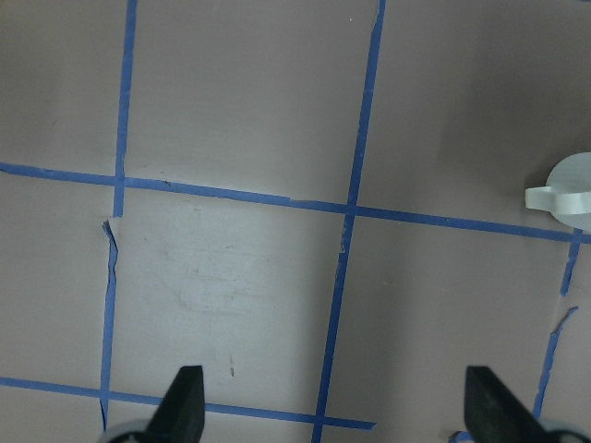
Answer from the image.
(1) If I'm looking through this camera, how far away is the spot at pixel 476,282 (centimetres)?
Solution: The camera sees the spot at pixel 476,282 at a depth of 45.7 cm.
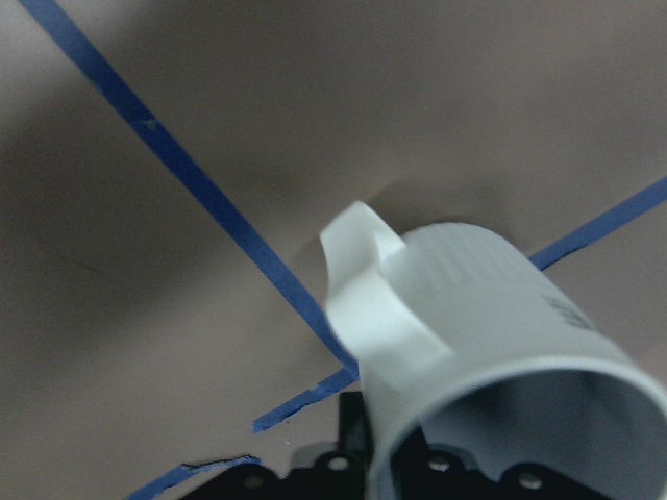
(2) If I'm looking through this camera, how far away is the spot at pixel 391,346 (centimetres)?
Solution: The camera sees the spot at pixel 391,346 at a depth of 16.2 cm.
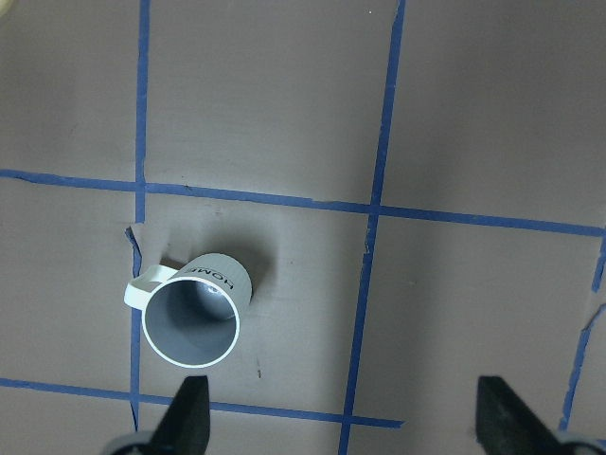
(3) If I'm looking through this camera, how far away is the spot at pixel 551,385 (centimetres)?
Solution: The camera sees the spot at pixel 551,385 at a depth of 47.8 cm.
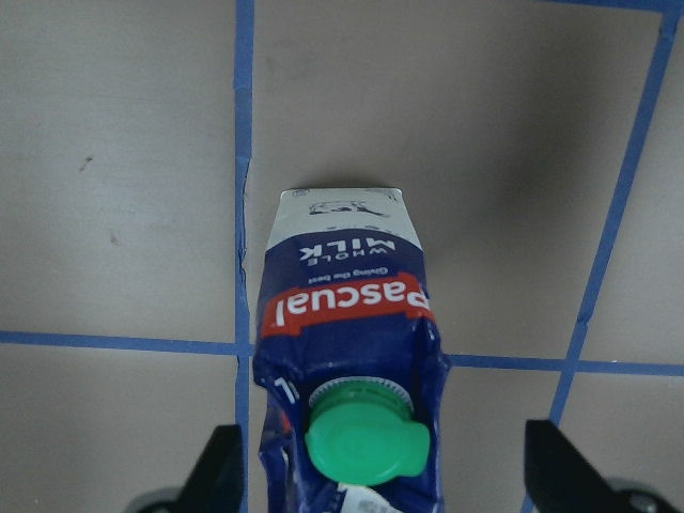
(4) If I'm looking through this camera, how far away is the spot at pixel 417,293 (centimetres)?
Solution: The camera sees the spot at pixel 417,293 at a depth of 15.8 cm.
